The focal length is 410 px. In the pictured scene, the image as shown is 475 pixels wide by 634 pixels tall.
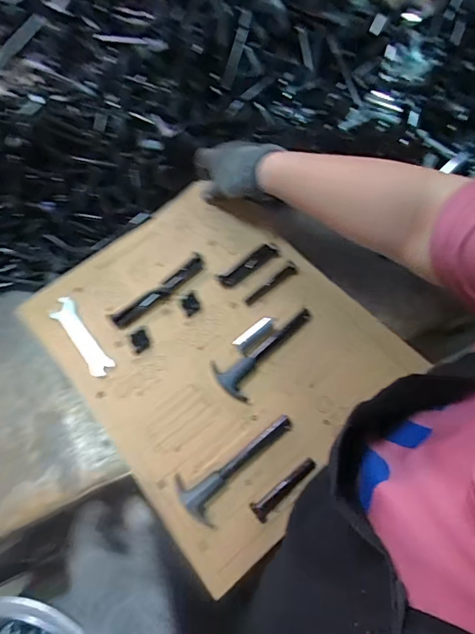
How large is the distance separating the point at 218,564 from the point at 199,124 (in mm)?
577

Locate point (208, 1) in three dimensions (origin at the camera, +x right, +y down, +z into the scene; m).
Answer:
(-0.046, -0.504, 0.655)

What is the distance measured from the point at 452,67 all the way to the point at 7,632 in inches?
38.27

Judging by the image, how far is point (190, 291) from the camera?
0.493m

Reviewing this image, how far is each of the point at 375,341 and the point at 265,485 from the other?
0.650ft

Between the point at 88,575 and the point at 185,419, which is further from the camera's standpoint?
the point at 185,419

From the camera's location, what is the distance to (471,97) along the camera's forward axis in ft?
1.900

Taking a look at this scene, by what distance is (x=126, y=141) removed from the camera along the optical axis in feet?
1.834

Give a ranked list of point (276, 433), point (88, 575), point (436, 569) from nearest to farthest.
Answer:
point (436, 569), point (88, 575), point (276, 433)

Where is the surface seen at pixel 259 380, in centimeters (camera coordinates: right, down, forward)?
(2.4, 6.9, 44.9)

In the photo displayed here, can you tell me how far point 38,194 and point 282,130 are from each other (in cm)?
36.3

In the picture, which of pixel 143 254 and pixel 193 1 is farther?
pixel 193 1

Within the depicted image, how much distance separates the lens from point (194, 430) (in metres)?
0.429

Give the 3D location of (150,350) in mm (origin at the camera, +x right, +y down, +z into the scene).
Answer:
(-99, 38, 470)

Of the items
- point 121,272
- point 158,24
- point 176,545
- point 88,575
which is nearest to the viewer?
point 88,575

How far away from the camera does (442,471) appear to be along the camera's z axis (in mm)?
245

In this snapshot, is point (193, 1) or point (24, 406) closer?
point (24, 406)

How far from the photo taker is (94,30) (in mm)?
701

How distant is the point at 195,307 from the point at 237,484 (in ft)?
0.656

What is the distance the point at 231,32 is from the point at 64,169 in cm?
34.3

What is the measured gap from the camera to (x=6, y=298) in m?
0.522

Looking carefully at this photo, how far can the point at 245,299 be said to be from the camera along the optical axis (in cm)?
49.1

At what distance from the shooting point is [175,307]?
1.603ft
